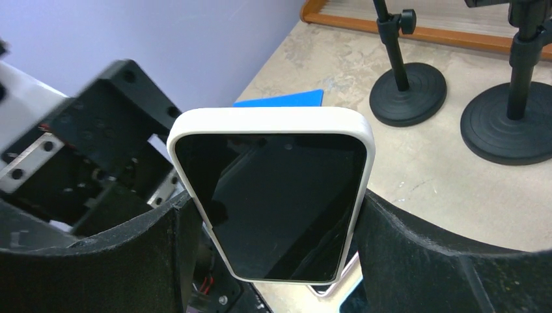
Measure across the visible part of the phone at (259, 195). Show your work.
Real size ≈ 7.1 cm
Edge pixels: (191, 195), (362, 195)
Size in the image = 362 − 191 = 171 px
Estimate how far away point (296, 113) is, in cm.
9.6
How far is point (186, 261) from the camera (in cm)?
11.4
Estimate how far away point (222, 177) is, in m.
0.110
